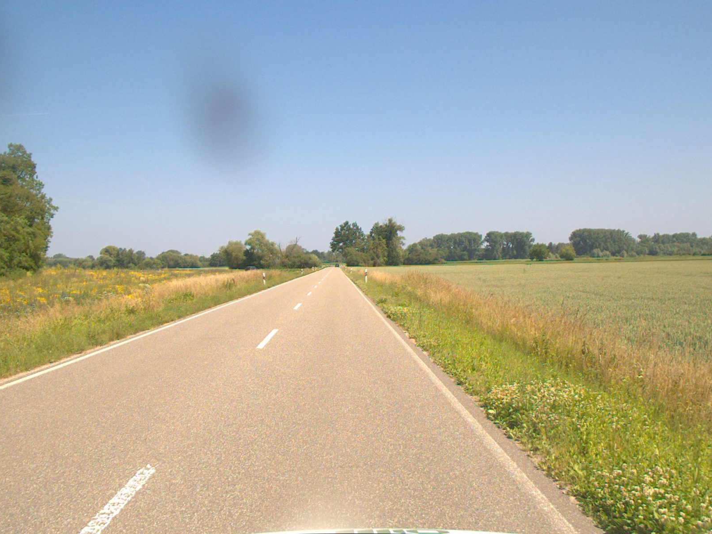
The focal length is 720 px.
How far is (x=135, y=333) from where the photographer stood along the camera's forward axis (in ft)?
53.7

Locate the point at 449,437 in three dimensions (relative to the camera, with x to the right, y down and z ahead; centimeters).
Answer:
(84, 146, 647)

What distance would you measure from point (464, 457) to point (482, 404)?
244cm

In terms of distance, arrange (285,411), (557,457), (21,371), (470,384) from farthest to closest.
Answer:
(21,371), (470,384), (285,411), (557,457)

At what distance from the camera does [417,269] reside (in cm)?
3548

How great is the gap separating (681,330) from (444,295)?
855 cm

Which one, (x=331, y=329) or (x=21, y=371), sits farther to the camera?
(x=331, y=329)

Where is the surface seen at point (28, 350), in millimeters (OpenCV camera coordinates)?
(-5716, 1388, 12537)

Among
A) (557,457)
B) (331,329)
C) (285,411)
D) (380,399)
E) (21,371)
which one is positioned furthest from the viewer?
(331,329)

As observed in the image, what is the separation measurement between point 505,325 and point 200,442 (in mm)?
10265

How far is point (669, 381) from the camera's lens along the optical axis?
8.11 metres

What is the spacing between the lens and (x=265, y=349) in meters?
13.1

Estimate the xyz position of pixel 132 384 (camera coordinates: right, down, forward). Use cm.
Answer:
(-289, 145, 930)

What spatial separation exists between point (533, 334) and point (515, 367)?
15.6 feet

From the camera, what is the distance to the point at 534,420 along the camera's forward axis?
22.3 feet

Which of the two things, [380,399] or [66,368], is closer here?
[380,399]

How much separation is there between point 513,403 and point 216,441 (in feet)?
9.87

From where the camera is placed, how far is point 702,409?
628 centimetres

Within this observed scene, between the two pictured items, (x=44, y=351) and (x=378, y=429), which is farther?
(x=44, y=351)

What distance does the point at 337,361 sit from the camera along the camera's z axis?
456 inches

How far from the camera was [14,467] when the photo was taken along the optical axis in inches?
215

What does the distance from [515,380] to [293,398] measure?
8.71 feet

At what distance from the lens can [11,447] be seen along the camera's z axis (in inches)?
238
